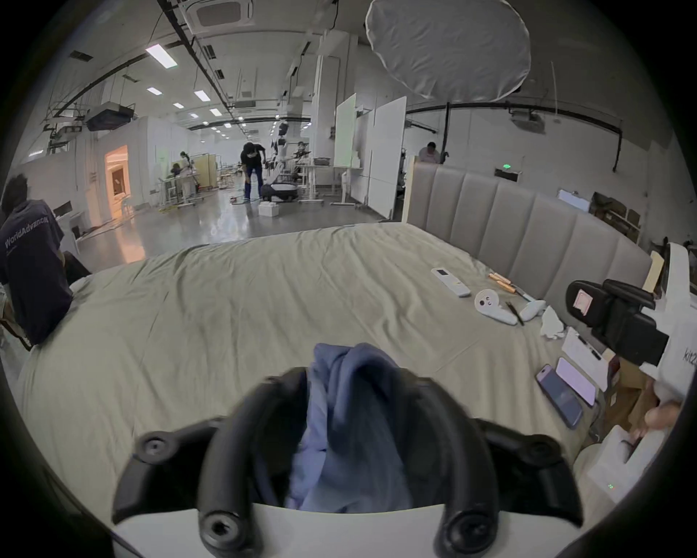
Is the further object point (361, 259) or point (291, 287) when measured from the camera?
point (361, 259)

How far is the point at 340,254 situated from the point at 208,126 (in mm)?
7007

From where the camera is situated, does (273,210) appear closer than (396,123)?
No

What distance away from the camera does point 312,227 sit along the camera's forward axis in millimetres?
2477

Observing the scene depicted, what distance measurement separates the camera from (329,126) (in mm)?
4353

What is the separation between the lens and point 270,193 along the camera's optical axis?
339.6cm

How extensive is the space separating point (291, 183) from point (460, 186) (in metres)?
3.753

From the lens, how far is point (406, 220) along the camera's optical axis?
42.82 inches

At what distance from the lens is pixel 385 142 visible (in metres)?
2.475

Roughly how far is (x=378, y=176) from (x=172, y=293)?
3.037 m

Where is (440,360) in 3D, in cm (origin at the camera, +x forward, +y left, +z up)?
(34.9, -17.3, -15.2)

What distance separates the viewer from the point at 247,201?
3787mm

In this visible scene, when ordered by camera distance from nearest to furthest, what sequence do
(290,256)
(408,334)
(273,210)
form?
(408,334) → (290,256) → (273,210)

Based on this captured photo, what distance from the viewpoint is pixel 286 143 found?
3.169 m

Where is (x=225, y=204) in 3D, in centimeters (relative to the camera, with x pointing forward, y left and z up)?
(363.6, 257.5, 157.7)

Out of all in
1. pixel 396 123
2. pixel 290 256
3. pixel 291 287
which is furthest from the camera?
pixel 396 123

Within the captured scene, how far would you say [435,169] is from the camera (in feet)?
2.669

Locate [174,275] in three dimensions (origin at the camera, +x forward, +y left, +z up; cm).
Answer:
(51.2, 56.3, 1.4)

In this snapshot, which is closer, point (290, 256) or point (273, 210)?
point (290, 256)

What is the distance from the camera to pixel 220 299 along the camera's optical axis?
0.446 metres

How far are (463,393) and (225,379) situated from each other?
0.399 m

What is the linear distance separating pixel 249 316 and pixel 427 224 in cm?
87.8

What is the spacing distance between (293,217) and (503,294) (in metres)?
2.771
